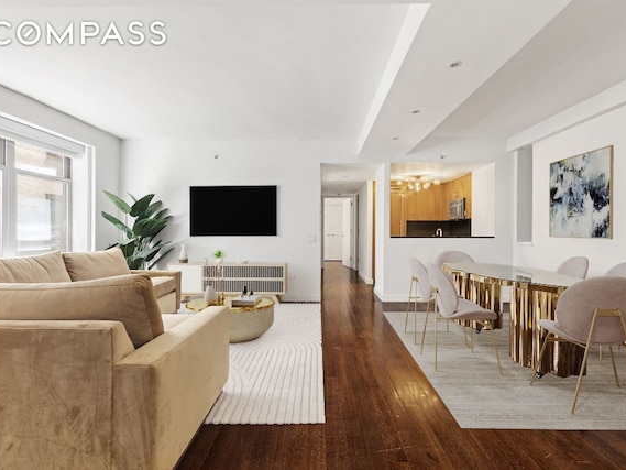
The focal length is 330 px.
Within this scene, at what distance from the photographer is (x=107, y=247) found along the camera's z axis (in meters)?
5.27

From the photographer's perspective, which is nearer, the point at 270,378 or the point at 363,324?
the point at 270,378

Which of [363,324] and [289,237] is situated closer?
[363,324]

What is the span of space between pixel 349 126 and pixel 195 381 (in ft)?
12.7

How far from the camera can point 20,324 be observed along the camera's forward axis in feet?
4.41

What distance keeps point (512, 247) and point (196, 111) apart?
5062 mm

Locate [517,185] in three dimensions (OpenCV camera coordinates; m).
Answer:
(3.26, -0.79, 5.23)

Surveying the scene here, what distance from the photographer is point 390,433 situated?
1872mm

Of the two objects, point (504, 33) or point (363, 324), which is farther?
point (363, 324)

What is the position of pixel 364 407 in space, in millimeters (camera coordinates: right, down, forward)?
(334, 1110, 2132)

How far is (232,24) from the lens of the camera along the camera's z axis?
7.74 ft

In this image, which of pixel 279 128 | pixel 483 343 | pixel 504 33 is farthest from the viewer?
pixel 279 128

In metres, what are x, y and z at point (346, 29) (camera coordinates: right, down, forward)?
(0.24, -1.48, 2.39)

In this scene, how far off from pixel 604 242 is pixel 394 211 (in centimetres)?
480

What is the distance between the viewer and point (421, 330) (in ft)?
12.3

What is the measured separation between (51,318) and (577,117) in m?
5.04

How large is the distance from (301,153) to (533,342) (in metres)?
4.01

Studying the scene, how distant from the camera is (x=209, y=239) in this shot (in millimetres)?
5484

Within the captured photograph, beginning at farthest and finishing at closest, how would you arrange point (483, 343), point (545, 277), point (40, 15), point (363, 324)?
point (363, 324) → point (483, 343) → point (545, 277) → point (40, 15)

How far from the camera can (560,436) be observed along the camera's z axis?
5.99ft

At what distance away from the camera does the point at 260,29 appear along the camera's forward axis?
241cm

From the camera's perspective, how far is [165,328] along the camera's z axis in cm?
206

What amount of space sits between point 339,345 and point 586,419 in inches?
75.3
